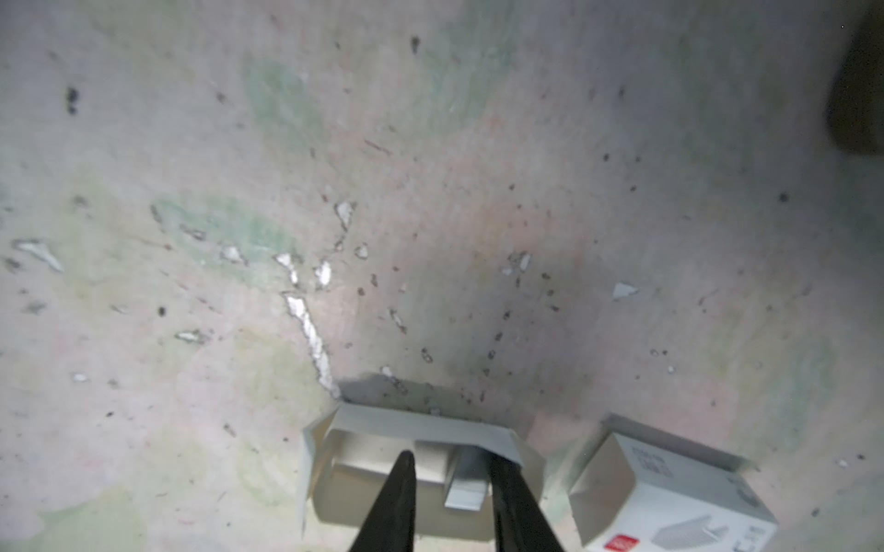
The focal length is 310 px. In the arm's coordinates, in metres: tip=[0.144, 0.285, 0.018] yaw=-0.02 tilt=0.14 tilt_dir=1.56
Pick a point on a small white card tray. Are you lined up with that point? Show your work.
Small white card tray: at (420, 427)
Where the gripper would land: (446, 466)
Gap right in the image ≈ -0.008 m
Gap up in the image ≈ 0.013 m
Image right, in the arm's axes = (cos(yaw), sin(yaw)) = (cos(-0.02), sin(-0.02)) = (1.000, -0.020)
Image up, in the arm's axes = (-sin(yaw), cos(yaw)) = (0.020, 1.000)
Move = gap right · image right + gap up · image up = -0.008 · (1.000, -0.020) + 0.013 · (0.020, 1.000) = (-0.008, 0.013) m
Goal = tip + move = (0.144, 0.285) + (-0.008, 0.013) = (0.136, 0.298) m
Distance to move = √((-0.008)² + 0.013²) = 0.015 m
Lined up (within 0.02 m)? 0.015 < 0.02, so yes
